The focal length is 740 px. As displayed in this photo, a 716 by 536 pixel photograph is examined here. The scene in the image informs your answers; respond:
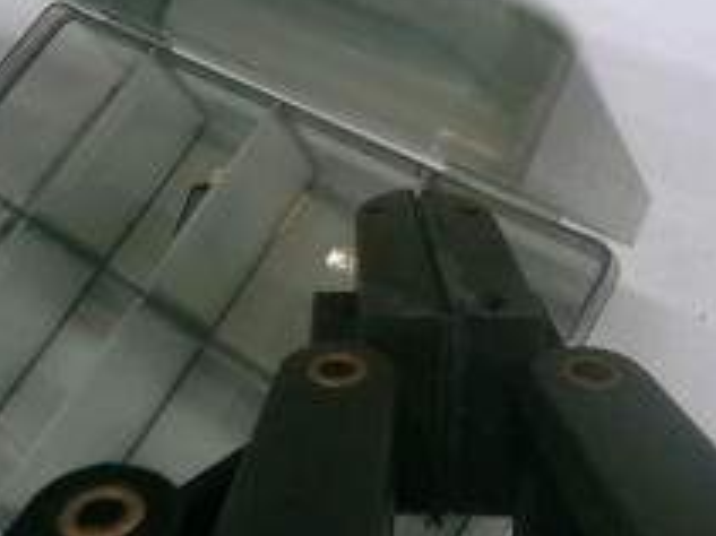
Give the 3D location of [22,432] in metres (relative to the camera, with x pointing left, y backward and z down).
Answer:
(0.103, -0.230, 0.050)

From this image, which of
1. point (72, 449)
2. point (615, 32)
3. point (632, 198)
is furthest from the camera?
point (615, 32)

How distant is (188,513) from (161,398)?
0.538ft

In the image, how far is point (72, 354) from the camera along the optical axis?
0.771 feet

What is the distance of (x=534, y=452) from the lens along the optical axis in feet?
0.237

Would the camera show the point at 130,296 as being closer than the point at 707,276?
No

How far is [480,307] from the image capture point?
0.268 ft

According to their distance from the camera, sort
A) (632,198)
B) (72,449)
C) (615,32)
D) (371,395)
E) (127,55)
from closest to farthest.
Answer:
(371,395)
(72,449)
(632,198)
(615,32)
(127,55)

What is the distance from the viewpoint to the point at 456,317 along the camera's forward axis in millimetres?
79

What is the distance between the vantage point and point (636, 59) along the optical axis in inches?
8.93

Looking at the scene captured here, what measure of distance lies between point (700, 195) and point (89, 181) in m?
0.177

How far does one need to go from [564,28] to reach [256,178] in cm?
11.3

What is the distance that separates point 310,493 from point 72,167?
0.585 ft

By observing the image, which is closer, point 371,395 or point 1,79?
point 371,395

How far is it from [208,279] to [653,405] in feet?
0.509

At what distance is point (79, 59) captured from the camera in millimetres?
252

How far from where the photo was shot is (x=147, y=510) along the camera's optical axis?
2.27 inches

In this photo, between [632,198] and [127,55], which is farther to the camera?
[127,55]

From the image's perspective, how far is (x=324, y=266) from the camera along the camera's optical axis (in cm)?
22.5

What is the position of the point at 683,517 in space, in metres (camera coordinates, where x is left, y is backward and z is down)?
(-0.024, -0.056, 0.018)

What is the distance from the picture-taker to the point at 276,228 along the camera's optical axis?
0.750 feet

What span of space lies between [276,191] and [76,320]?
0.263 ft

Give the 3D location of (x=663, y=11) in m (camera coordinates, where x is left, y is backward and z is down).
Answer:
(-0.098, -0.231, -0.082)
